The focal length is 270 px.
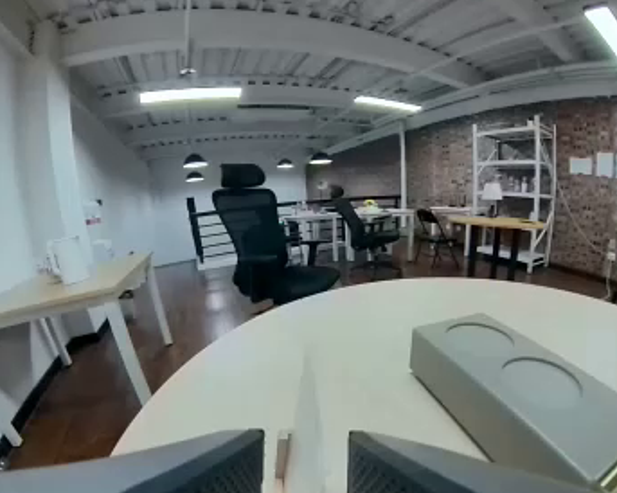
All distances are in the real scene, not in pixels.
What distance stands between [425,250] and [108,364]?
15.051 ft

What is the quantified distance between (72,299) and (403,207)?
5.85 meters

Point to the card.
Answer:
(303, 439)

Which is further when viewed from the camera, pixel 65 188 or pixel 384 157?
pixel 384 157

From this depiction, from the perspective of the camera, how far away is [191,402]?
0.29m

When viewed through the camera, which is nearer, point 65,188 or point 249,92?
point 65,188

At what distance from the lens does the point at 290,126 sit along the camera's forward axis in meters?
6.00

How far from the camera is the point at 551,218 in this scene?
295.2cm

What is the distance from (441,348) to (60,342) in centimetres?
250.5

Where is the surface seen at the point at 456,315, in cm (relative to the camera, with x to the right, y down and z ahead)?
(28.9, 12.6, 48.1)

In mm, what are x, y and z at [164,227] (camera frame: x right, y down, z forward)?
(-3218, -507, 5754)

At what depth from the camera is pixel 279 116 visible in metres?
5.30

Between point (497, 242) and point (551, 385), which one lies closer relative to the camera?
point (551, 385)

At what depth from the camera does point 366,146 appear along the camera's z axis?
6.51 metres

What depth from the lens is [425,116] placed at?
4.96m

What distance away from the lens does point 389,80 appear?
4.16 m

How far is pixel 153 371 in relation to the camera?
154.6cm

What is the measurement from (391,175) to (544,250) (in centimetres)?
353.2
